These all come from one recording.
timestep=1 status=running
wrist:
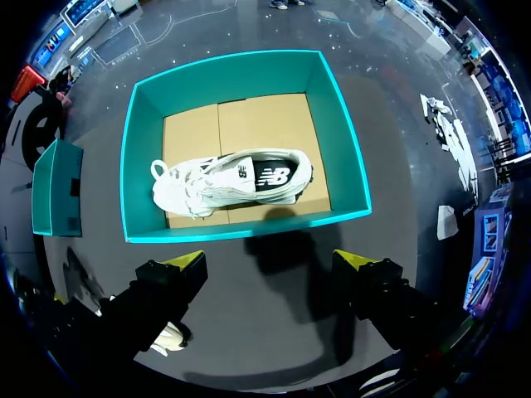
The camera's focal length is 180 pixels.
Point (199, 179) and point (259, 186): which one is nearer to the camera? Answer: point (199, 179)
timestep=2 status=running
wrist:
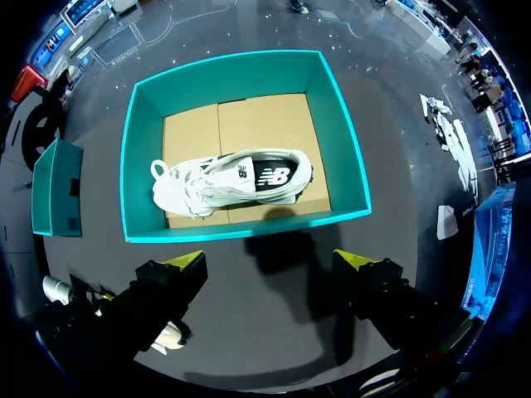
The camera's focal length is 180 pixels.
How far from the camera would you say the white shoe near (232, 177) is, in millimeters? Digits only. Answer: 251
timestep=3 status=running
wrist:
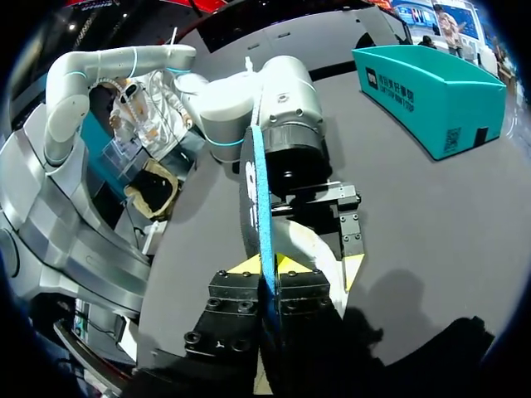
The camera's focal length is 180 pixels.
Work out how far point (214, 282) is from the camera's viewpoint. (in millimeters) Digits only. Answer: 82
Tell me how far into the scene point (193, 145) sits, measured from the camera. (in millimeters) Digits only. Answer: 1089
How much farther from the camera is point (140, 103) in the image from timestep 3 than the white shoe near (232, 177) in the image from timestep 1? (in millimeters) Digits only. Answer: 538
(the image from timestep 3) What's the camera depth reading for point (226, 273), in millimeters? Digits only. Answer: 90
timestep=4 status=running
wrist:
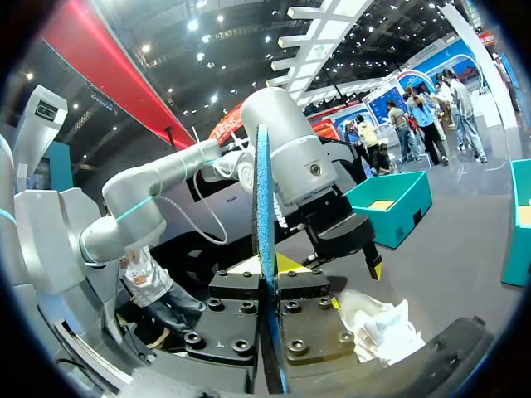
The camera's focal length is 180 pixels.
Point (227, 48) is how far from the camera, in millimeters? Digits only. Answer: 4354
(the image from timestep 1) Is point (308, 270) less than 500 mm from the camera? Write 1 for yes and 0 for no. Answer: 1
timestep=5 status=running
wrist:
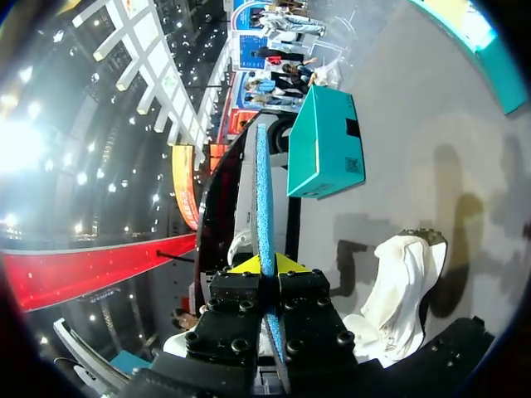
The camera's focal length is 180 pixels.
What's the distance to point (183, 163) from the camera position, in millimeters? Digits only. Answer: 6656
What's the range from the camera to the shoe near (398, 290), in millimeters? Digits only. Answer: 161
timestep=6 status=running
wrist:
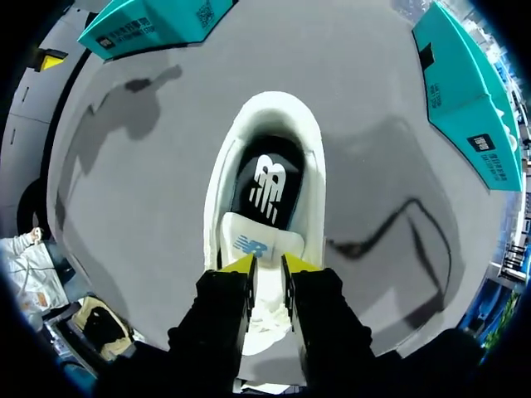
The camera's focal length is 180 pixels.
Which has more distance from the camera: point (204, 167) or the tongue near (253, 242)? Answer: point (204, 167)
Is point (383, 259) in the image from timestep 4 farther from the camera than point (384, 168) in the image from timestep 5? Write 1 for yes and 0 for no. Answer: 1
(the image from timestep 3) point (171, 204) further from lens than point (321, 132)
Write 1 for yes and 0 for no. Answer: 1
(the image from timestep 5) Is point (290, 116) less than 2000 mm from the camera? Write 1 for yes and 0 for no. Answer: 0
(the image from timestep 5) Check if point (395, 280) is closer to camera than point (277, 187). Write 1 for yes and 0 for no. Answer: 1
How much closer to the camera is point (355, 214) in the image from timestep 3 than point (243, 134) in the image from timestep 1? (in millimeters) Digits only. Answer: 195
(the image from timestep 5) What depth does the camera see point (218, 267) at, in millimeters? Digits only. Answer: 2553
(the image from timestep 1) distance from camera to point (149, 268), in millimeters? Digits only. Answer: 66
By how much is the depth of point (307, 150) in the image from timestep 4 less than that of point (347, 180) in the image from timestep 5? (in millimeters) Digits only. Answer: 207
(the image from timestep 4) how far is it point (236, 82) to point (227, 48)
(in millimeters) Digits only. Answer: 1591
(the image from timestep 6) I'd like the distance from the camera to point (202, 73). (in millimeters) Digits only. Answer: 201
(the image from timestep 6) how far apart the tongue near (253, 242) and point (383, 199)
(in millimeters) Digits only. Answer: 179
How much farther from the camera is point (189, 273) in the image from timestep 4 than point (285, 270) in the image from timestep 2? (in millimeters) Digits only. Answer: 2143
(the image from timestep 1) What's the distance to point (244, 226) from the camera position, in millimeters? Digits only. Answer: 247
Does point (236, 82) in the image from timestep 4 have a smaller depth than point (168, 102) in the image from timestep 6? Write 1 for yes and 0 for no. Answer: 0
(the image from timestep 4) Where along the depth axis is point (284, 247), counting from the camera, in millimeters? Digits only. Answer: 925
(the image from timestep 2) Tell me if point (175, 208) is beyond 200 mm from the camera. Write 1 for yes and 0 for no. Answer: 1
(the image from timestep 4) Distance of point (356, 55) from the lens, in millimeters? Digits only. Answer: 5867
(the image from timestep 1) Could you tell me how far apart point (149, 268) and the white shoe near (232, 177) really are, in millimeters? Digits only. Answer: 194
